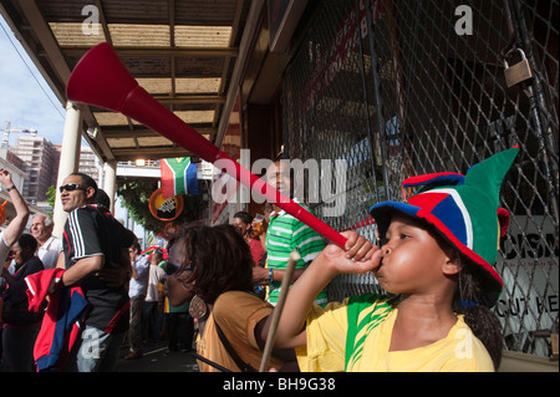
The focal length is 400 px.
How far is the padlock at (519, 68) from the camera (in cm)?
126.9
